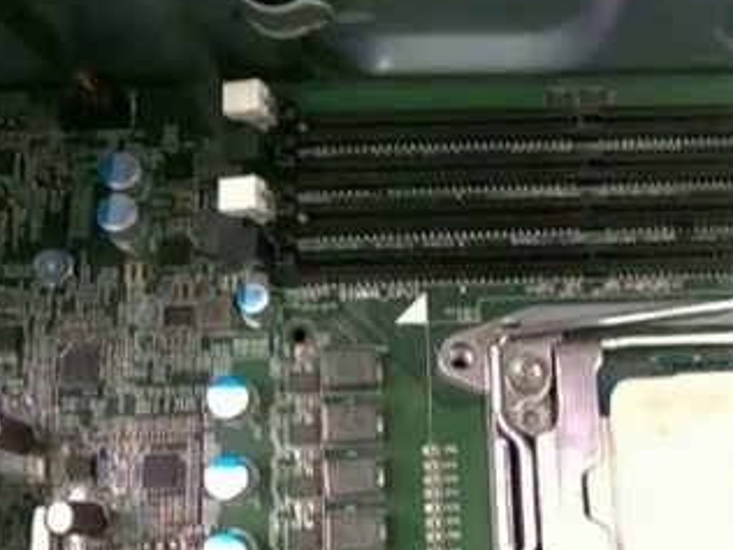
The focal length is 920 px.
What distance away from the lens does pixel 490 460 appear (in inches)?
6.95

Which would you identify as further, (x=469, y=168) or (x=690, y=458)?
(x=469, y=168)

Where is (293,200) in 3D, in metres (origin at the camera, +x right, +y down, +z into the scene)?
(-0.014, -0.015, 0.191)

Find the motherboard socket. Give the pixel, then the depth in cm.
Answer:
(527, 439), 17.4 cm

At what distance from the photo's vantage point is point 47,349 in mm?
190

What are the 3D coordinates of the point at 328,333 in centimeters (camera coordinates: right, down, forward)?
(-0.7, 1.2, 18.8)

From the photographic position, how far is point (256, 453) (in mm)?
181

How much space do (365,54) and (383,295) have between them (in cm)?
5.3

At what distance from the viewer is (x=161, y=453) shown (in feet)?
0.599

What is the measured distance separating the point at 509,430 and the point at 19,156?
11.7cm

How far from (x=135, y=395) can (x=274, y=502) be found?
0.035m

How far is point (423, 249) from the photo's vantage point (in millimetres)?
190

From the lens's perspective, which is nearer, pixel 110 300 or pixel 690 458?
pixel 690 458

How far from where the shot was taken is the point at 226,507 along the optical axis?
0.585 feet

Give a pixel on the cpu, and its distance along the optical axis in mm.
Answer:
[715, 486], 167 mm

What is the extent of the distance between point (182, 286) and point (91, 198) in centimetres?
2.8

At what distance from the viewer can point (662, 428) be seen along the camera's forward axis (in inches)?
6.72

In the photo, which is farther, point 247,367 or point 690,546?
point 247,367

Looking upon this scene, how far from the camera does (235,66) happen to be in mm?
202
